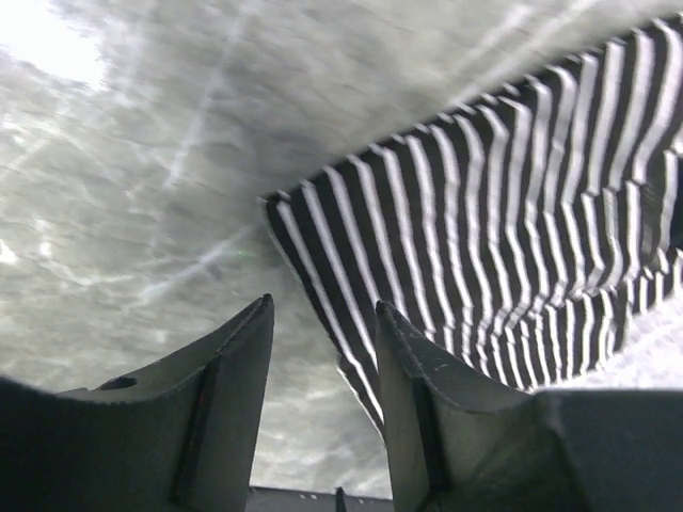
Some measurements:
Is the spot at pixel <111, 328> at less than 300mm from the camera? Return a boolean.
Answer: True
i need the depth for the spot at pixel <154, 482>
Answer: 2.4in.
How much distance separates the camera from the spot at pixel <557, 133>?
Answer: 7.0in.
